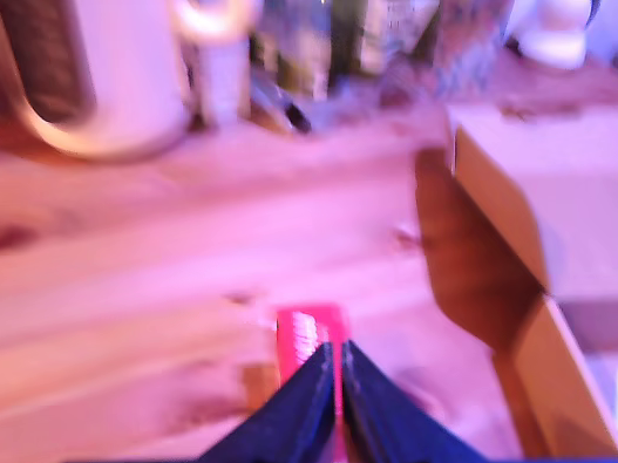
The depth of the point at 609,49 minus the depth of the point at 541,388 comes out to 16.4 inches.
The z-distance from the camera to the point at 362,47 is 18.2 inches.
From the lens, the point at 195,47 is about 17.5 inches away.
The scene depth at the point at 399,75 is 20.9 inches.
In this image, the depth of the point at 219,338 is roughly 14.2 inches.
The point at 280,273 appears at a camera distance of 16.0 inches.
